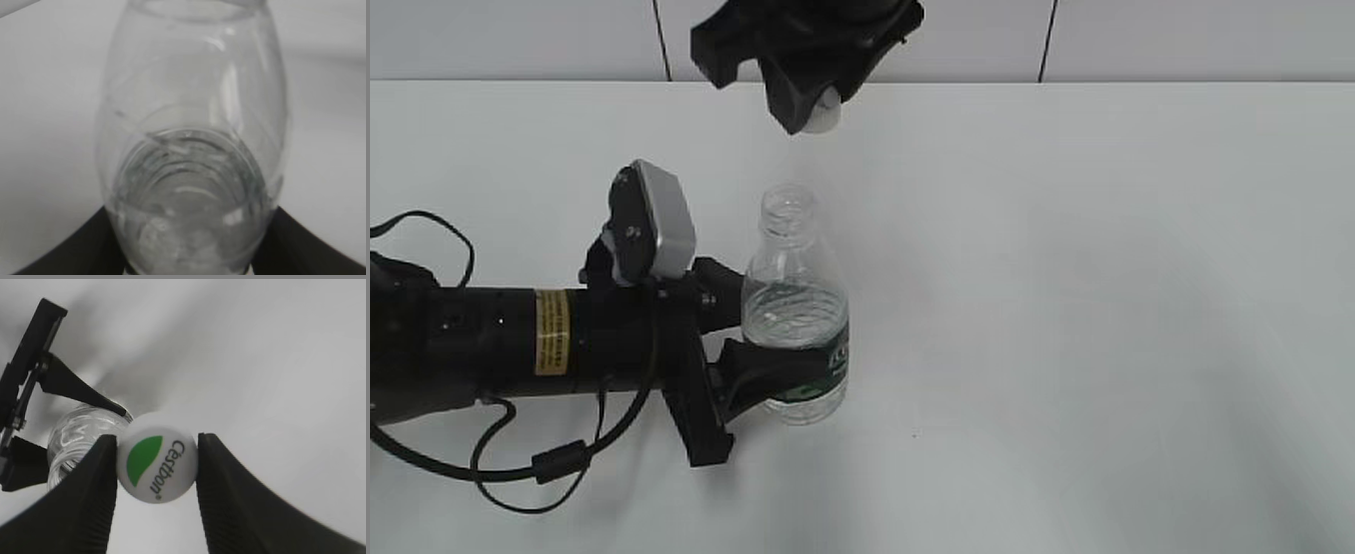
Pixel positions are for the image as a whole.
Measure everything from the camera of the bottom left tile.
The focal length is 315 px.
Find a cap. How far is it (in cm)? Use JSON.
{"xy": [157, 466], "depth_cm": 11.6}
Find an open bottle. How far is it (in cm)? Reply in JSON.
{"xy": [83, 435], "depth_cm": 20.4}
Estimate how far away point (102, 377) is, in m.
0.32
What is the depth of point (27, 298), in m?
0.30
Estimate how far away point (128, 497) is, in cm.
32.9
